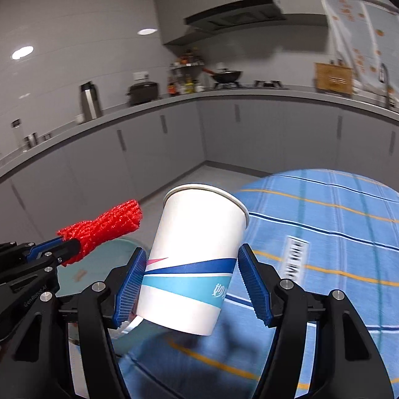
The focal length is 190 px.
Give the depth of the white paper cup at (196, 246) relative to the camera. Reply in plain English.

The camera sees the white paper cup at (196, 246) at a depth of 9.5 cm.

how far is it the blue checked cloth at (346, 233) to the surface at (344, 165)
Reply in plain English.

The 3D distance between the blue checked cloth at (346, 233) and the surface at (344, 165) comes to 118.6 cm.

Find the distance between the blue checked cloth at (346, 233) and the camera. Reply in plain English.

The blue checked cloth at (346, 233) sits 24.9 cm from the camera.

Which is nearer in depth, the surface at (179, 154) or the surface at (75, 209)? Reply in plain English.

Of the surface at (179, 154) and the surface at (75, 209), the lower depth value goes to the surface at (75, 209).

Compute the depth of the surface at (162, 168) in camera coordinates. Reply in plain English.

From where the picture was taken, the surface at (162, 168) is about 155.5 cm away.

